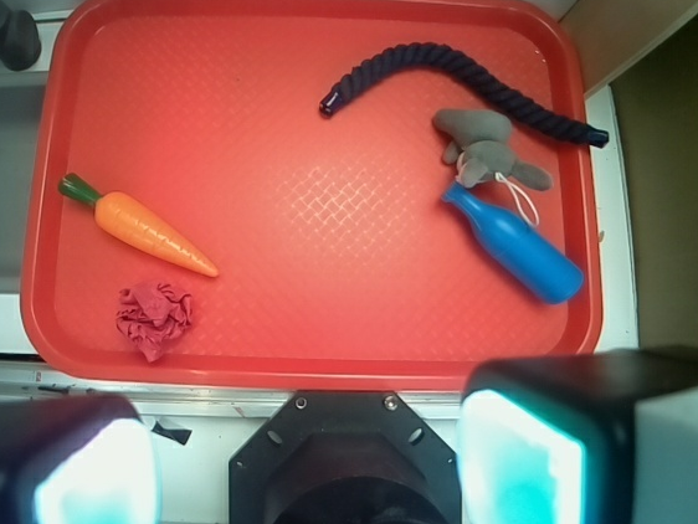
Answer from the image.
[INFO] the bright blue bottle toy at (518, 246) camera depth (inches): 11.3
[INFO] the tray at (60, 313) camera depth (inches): 10.8
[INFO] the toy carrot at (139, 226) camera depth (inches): 10.6
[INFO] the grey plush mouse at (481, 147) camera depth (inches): 11.1
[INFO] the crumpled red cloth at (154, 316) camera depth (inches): 10.2
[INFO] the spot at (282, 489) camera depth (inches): 8.7
